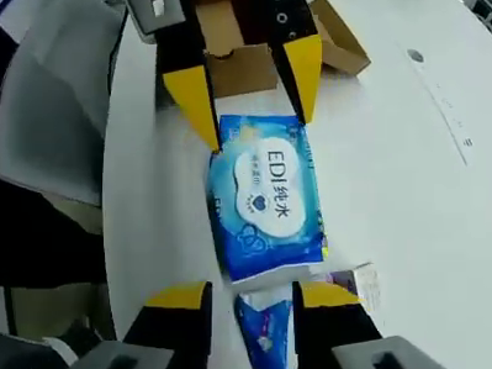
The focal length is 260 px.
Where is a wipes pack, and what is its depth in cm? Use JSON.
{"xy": [262, 178], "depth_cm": 27.7}
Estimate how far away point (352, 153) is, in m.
0.334
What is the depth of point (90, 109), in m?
0.367
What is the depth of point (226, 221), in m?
0.261
